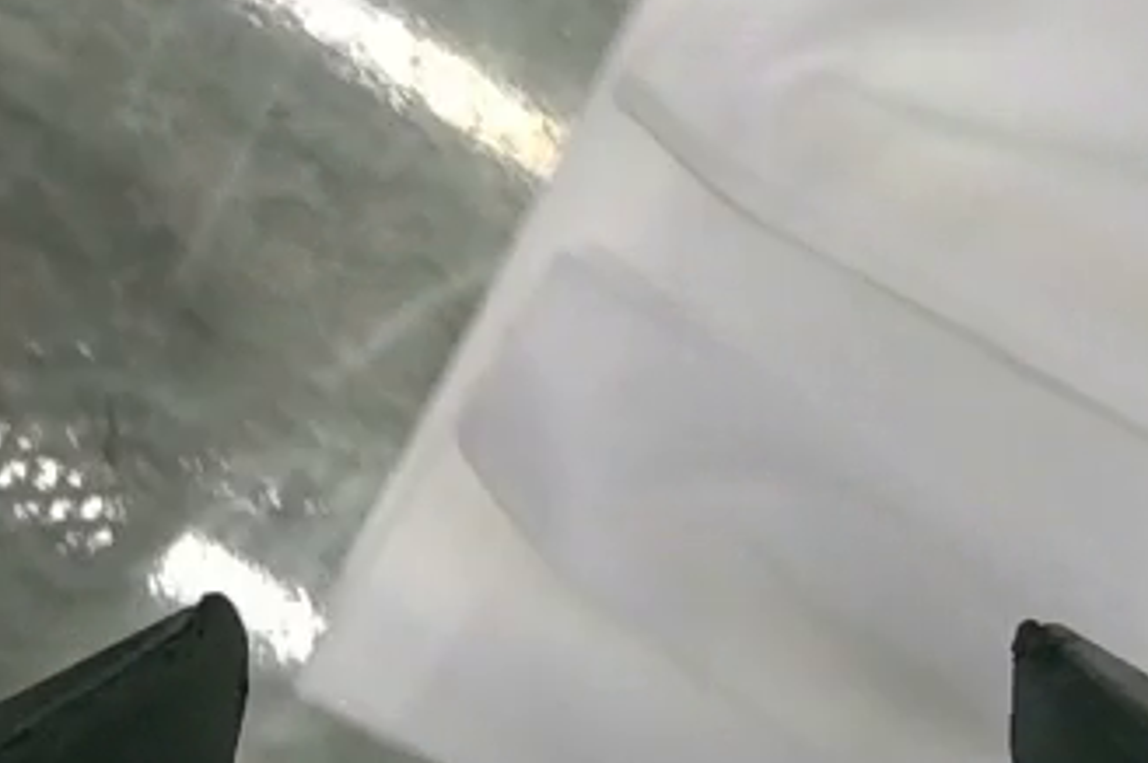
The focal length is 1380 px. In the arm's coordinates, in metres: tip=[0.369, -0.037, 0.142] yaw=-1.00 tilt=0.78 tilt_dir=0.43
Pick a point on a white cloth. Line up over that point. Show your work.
White cloth: at (1051, 229)
Spot straight below the gripper: (569, 499)
Gap right in the picture: about 0.097 m
Gap up in the picture: about 0.054 m
Picture right, in the arm's axes = (cos(yaw), sin(yaw)) = (cos(-1.00), sin(-1.00)) = (0.540, -0.841)
Picture up, in the arm's axes = (-sin(yaw), cos(yaw)) = (0.841, 0.540)
Move = gap right * picture right + gap up * picture up = 0.097 * (0.540, -0.841) + 0.054 * (0.841, 0.540) = (0.098, -0.052) m
Goal = tip + move = (0.369, -0.037) + (0.098, -0.052) = (0.467, -0.089) m
Distance to move = sqrt(0.098^2 + (-0.052)^2) = 0.111 m
Already lined up (within 0.02 m)? 0.111 >= 0.02, so no
